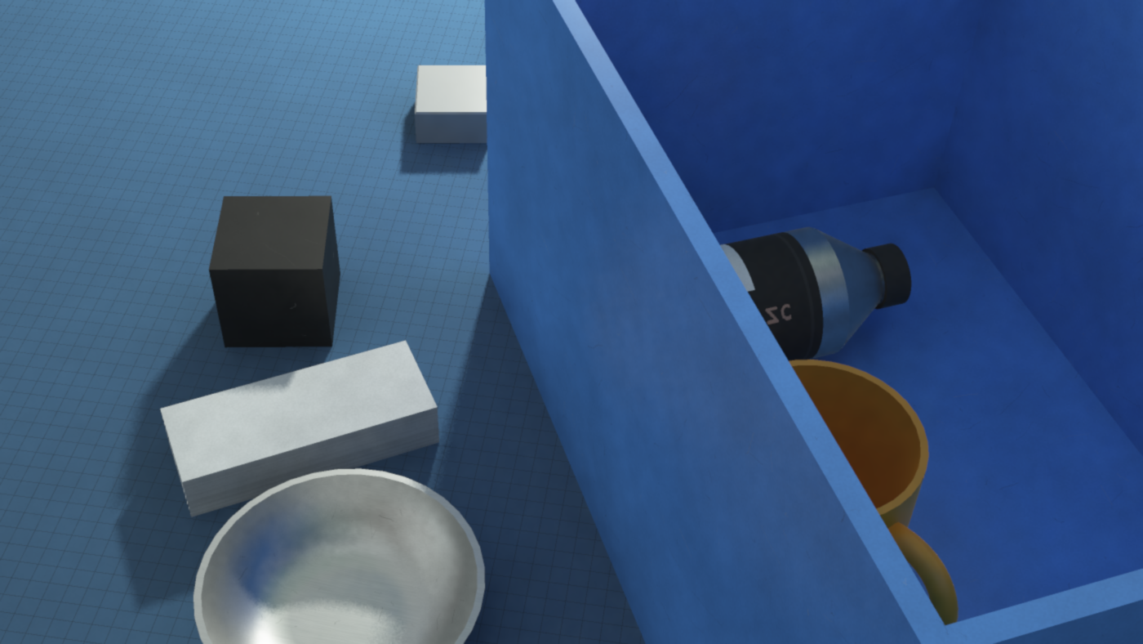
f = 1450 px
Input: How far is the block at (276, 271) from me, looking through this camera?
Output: 66.7 cm
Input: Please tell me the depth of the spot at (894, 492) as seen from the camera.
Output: 58.8 cm
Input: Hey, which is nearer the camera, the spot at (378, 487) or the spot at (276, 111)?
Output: the spot at (378, 487)
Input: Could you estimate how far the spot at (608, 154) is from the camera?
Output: 49.8 cm
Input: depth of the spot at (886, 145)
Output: 76.1 cm
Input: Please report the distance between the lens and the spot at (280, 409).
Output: 64.2 cm
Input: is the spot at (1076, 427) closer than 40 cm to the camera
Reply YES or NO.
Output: NO
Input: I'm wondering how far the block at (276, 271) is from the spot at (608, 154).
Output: 22.7 cm
